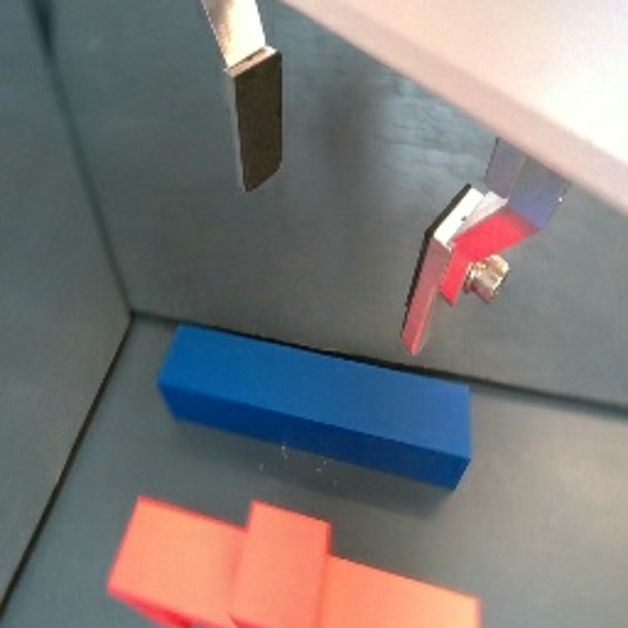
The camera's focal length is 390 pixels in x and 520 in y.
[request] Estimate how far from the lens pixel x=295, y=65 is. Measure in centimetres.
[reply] Roughly 28.4 cm from the viewpoint.
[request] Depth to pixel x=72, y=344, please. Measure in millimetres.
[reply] Somewhere near 278 mm.
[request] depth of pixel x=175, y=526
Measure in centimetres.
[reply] 17.8 cm or so.
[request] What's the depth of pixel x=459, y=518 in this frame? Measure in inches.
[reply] Looks like 9.4 in.
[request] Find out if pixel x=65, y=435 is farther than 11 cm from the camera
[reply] Yes
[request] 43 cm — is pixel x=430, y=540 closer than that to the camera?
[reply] Yes
